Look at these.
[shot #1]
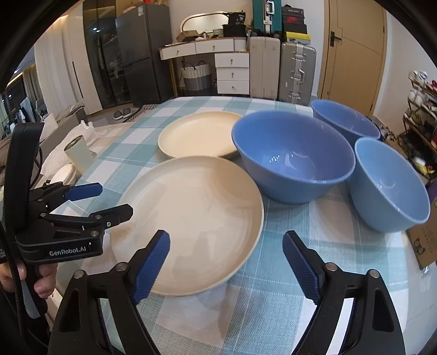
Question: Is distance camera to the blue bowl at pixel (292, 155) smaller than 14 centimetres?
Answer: nope

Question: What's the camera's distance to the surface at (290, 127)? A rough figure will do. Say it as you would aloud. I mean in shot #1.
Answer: twenty-four centimetres

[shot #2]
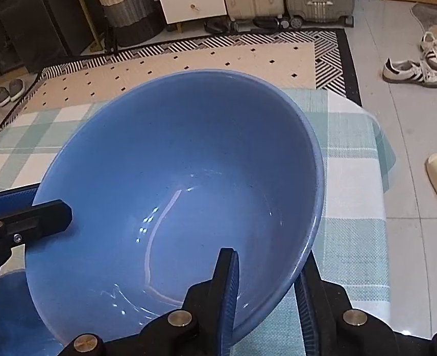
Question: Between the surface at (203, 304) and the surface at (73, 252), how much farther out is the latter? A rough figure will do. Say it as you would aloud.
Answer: nine centimetres

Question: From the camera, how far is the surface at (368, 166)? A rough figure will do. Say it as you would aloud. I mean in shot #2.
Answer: twenty-nine centimetres

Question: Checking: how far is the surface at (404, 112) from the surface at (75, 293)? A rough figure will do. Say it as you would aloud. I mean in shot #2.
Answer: one hundred seven centimetres

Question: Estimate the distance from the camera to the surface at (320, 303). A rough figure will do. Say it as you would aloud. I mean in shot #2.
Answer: eight centimetres

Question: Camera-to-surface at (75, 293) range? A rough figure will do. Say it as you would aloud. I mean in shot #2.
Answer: fifteen centimetres

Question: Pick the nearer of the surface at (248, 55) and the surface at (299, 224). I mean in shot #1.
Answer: the surface at (299, 224)

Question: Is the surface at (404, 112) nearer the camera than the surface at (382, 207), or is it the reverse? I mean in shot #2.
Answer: the surface at (382, 207)

